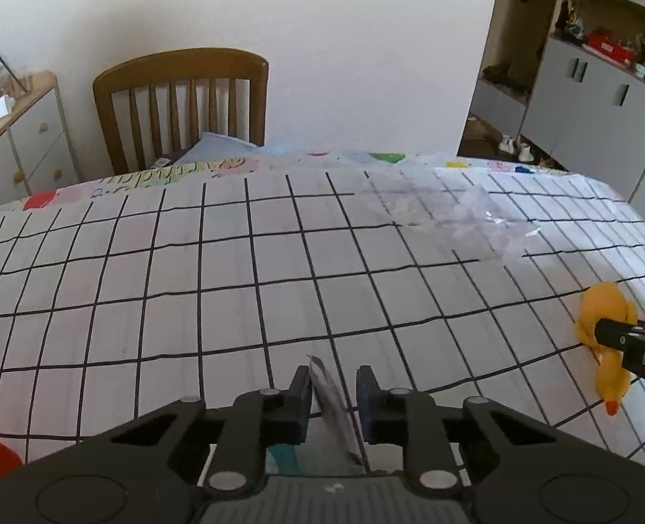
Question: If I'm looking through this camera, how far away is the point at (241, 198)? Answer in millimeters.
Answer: 301mm

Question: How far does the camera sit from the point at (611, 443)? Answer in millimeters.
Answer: 153mm

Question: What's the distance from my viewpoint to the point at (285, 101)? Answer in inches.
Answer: 37.6in

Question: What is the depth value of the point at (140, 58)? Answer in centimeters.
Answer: 68.0cm

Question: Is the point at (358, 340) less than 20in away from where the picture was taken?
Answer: Yes

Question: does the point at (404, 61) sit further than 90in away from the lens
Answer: No

